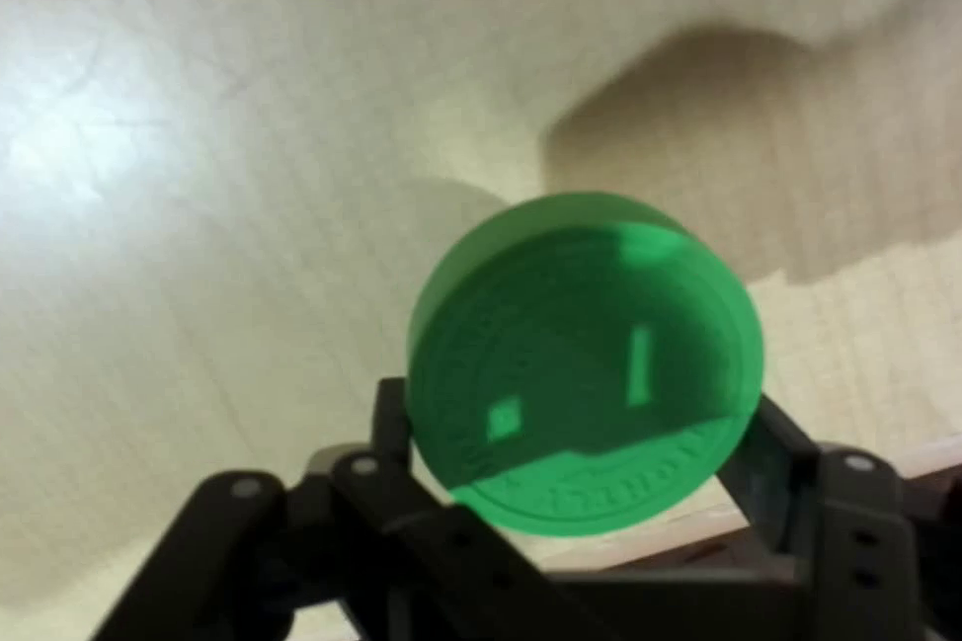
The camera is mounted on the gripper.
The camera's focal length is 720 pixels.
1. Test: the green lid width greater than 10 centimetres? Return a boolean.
False
